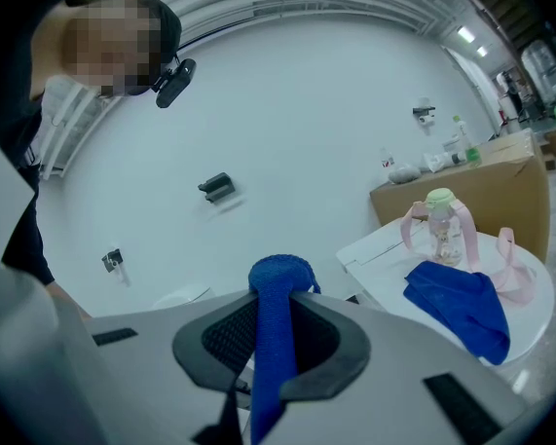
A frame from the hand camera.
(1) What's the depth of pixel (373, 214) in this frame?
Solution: 843 mm
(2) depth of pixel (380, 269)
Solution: 401 mm
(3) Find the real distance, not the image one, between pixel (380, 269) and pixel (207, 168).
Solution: 999 mm
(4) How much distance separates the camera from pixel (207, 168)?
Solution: 834 mm
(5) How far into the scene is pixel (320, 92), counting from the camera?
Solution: 810 mm
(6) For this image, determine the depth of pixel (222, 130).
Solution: 822 mm
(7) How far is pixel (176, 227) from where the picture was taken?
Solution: 854 mm
